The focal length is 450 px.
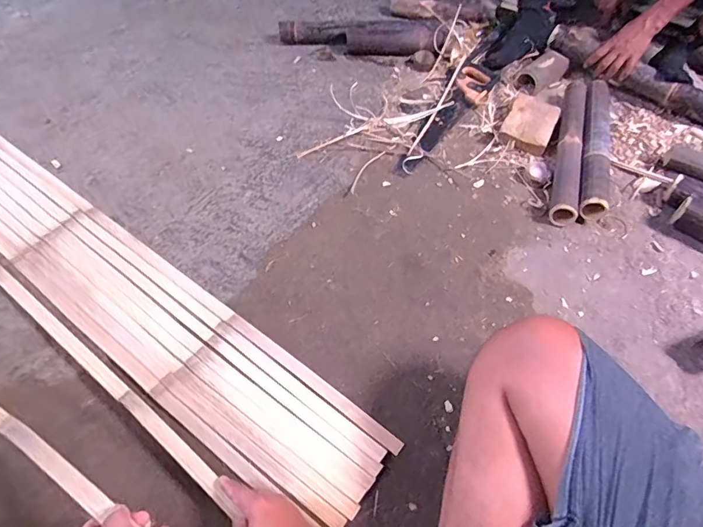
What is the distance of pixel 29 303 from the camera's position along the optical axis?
2.618 ft

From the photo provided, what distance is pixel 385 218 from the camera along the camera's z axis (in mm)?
931

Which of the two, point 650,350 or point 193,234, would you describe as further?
point 193,234

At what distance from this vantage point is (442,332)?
0.77m

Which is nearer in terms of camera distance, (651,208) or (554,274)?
(554,274)

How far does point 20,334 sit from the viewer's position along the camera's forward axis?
794mm

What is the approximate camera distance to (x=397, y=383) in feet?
2.34

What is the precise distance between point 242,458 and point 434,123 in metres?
0.83

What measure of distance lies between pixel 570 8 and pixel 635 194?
691 mm

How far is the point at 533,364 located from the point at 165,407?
534mm

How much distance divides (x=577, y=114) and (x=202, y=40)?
1044 mm

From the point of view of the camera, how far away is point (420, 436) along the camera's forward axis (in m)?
0.66

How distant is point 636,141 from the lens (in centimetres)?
105.1

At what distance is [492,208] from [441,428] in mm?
488

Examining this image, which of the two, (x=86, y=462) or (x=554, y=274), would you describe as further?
(x=554, y=274)

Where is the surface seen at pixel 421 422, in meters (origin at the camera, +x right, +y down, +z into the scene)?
(0.108, 0.242, 0.673)

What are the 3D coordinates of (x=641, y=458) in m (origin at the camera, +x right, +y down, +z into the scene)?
(0.294, 0.198, 0.428)

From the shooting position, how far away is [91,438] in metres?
0.67

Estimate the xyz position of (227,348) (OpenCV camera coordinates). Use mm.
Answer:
(-200, 139, 758)

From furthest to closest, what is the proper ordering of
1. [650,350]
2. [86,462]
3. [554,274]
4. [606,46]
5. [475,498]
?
[606,46], [554,274], [650,350], [86,462], [475,498]

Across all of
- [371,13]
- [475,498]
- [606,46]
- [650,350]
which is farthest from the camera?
[371,13]

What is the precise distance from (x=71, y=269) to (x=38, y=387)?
0.22 metres

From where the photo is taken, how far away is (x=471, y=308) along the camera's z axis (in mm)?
794
